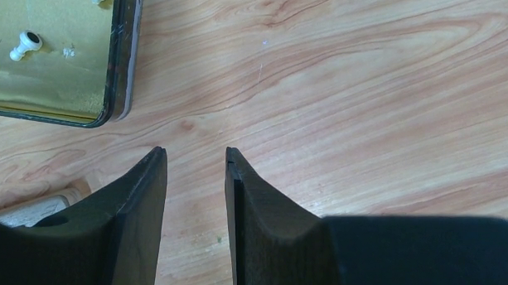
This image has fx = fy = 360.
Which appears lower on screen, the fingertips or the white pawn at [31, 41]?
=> The fingertips.
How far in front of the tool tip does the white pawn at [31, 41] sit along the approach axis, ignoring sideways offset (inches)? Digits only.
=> 4.7
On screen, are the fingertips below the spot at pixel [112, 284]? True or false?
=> False.
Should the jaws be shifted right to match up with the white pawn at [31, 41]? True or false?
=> False.
